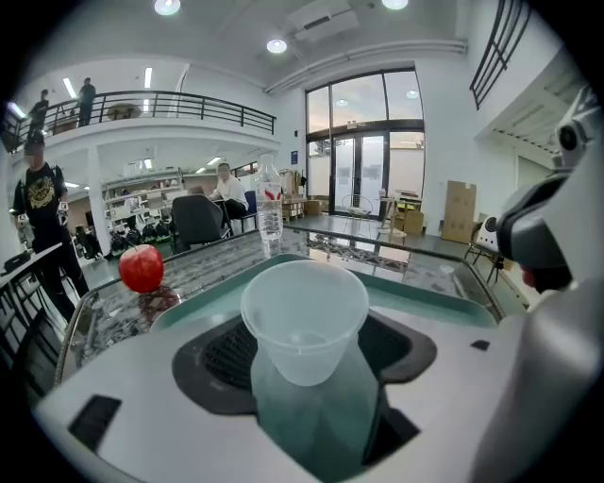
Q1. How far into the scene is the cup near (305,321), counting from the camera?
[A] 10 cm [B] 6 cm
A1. A

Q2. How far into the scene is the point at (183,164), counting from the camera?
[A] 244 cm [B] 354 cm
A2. B

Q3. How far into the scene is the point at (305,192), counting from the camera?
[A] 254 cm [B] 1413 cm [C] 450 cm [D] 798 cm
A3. C

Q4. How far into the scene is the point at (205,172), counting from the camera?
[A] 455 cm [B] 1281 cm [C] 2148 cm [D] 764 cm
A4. A

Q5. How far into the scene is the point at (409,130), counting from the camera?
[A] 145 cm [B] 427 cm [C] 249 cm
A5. C

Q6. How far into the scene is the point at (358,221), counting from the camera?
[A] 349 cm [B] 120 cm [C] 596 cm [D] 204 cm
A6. A

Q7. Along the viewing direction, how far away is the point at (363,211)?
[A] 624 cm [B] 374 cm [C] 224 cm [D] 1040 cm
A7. C

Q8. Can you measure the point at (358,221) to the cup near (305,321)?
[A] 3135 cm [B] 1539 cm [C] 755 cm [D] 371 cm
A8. D

